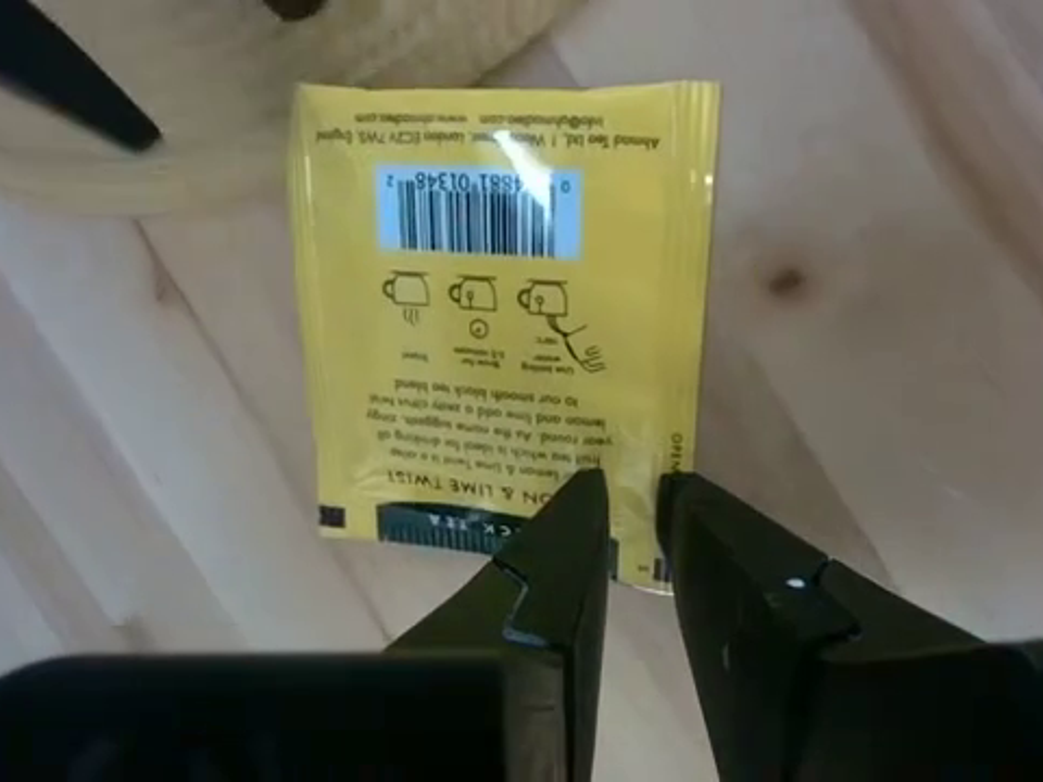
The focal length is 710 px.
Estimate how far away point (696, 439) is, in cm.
9.3
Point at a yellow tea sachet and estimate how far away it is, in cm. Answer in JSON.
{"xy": [513, 326], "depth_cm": 9.5}
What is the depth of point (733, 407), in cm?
8.8
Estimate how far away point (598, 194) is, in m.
0.086
